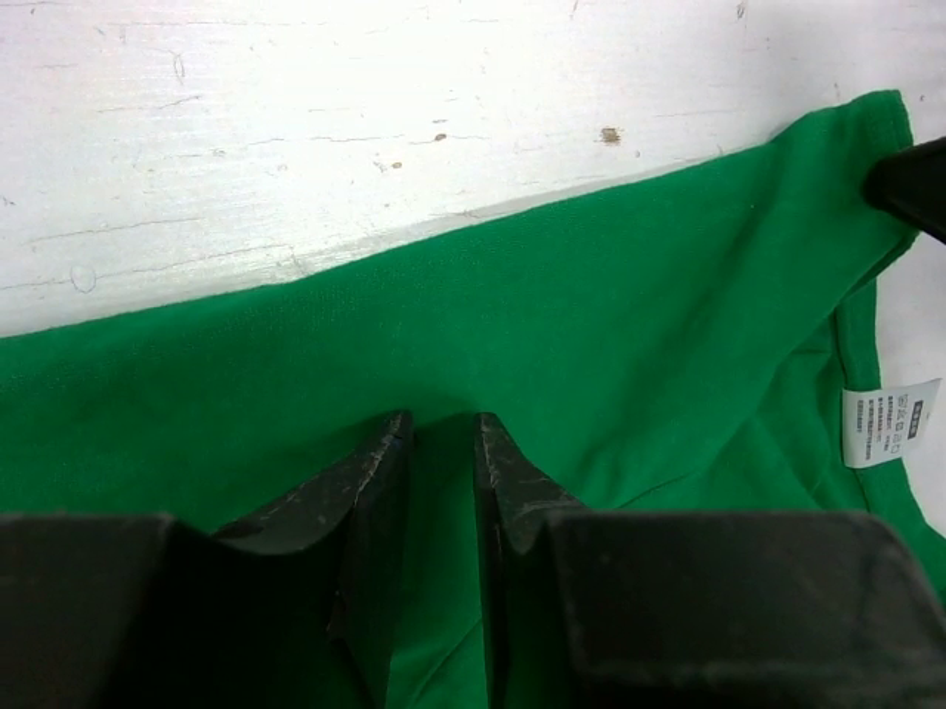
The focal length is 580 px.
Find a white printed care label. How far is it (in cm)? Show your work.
Position in the image: (884, 420)
Opposite edges: (843, 430), (927, 420)
Apparent span = √((927 − 843)² + (430 − 420)²) = 85 px
Real span ≈ 3.0 cm
Distance = focal length × real span / apparent span = 580 × 3.0 / 85 = 20.5 cm
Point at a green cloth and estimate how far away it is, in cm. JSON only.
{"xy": [665, 333], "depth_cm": 17.8}
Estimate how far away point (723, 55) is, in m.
0.194
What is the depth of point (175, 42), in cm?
13.4
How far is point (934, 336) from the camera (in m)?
0.233
